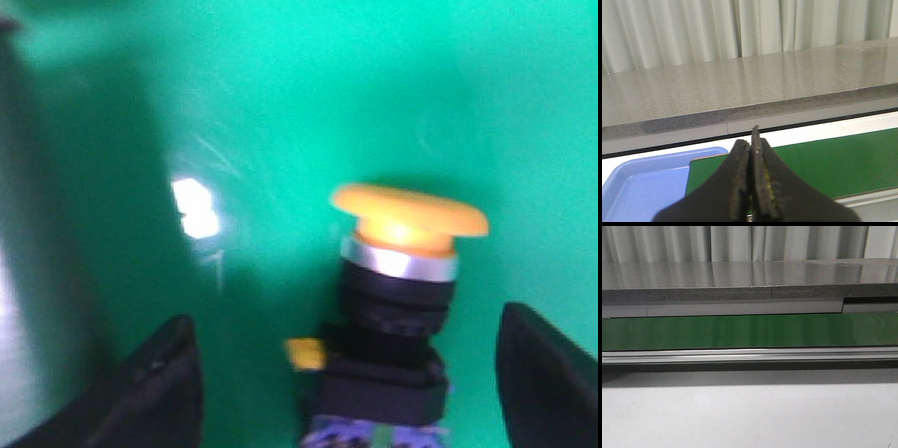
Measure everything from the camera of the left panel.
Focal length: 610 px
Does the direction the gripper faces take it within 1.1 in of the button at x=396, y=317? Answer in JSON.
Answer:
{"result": true}
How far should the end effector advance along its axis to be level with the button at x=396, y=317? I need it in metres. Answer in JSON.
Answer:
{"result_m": 0.026}
